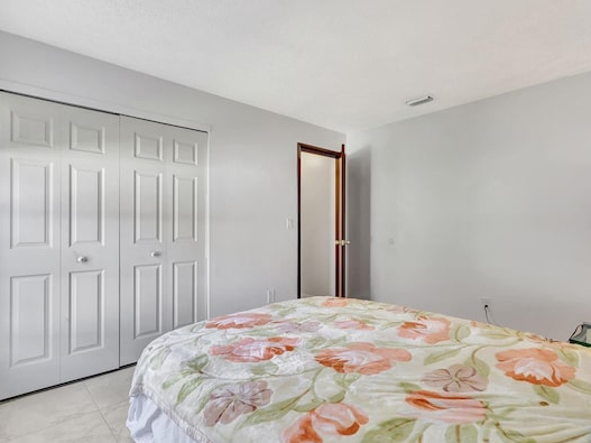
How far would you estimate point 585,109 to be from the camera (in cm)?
264

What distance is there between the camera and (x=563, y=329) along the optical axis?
2734 mm

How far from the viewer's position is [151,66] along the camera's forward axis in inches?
103

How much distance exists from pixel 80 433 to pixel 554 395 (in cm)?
226

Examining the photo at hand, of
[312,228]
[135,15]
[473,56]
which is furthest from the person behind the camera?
[312,228]

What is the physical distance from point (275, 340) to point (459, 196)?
9.03 ft

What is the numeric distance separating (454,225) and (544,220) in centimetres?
78

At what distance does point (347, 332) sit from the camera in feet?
5.31

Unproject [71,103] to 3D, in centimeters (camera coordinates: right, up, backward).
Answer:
(-165, 87, -240)

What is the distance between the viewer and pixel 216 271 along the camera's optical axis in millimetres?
3187

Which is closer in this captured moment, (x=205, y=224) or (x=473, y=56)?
(x=473, y=56)

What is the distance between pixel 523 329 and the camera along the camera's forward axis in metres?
2.95

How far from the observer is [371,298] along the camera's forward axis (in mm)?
4203

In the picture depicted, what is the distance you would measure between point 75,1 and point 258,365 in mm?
2216

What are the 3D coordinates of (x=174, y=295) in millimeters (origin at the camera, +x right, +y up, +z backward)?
(-1079, -658, -2911)

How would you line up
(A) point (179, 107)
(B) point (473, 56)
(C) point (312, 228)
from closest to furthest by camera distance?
(B) point (473, 56) → (A) point (179, 107) → (C) point (312, 228)

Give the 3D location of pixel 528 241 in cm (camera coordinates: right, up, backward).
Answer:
(212, -18, -294)

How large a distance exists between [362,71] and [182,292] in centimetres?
248

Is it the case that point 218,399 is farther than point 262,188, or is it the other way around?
point 262,188

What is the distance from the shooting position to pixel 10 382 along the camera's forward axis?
2.17 meters

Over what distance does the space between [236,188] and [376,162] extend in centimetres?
190

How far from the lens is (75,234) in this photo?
2420 mm
